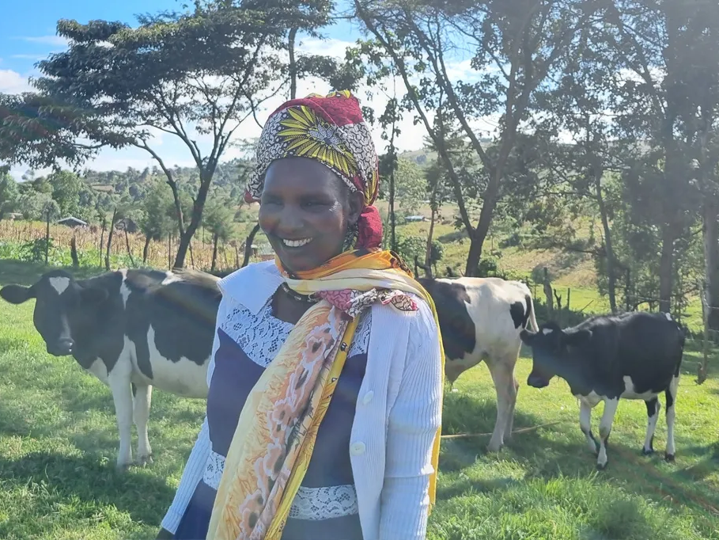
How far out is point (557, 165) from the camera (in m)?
15.8

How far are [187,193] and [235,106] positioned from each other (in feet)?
45.2

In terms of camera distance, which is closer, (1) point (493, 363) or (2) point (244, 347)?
(2) point (244, 347)

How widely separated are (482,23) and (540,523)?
12341mm

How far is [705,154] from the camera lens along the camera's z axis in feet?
45.3

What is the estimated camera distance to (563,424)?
785cm

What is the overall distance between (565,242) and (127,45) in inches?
625

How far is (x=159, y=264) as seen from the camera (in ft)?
72.4

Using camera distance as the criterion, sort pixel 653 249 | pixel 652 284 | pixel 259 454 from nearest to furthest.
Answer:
1. pixel 259 454
2. pixel 653 249
3. pixel 652 284

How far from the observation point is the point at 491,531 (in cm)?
406

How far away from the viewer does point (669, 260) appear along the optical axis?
15.6 metres

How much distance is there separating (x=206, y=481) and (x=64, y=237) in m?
23.0

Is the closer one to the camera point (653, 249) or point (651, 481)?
point (651, 481)

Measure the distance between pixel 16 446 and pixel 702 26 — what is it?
45.4ft

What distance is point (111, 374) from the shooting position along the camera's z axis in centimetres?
521

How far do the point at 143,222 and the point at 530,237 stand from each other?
17257mm

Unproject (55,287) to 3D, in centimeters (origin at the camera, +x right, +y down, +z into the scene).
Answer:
(-245, 14, 517)

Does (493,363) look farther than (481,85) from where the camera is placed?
No

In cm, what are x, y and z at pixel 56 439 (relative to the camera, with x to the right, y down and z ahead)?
(-256, 142, 540)

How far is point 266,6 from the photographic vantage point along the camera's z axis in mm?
16318

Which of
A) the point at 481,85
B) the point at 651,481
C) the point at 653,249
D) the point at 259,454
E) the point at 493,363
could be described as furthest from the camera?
the point at 653,249

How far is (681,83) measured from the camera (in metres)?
13.6

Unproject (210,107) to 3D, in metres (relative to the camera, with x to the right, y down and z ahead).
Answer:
(-4.26, -4.65, 18.39)
